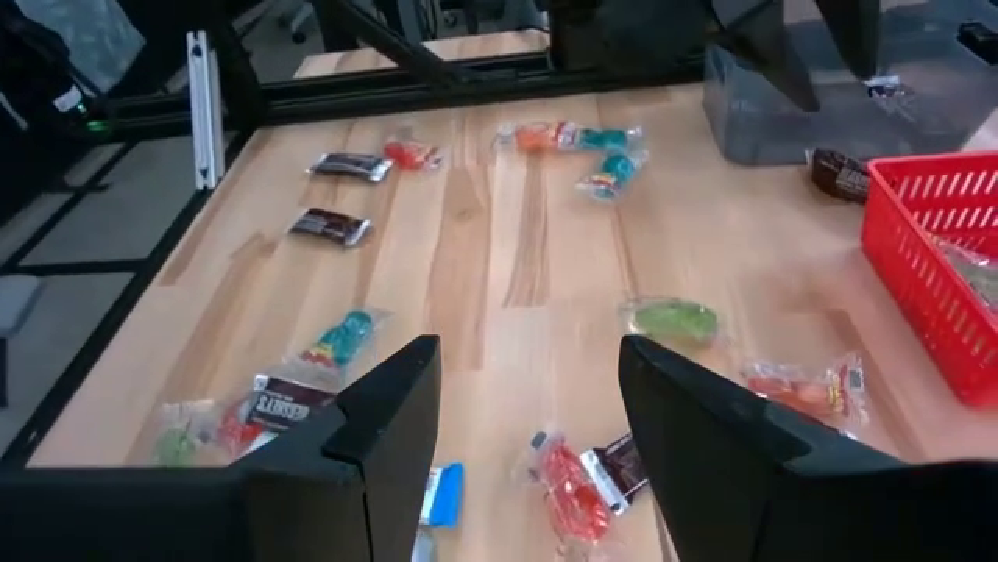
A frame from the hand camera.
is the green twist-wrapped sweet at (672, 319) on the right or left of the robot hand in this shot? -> Right.
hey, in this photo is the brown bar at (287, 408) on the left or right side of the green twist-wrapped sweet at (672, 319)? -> Left.
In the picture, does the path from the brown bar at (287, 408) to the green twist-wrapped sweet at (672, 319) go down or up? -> Up.
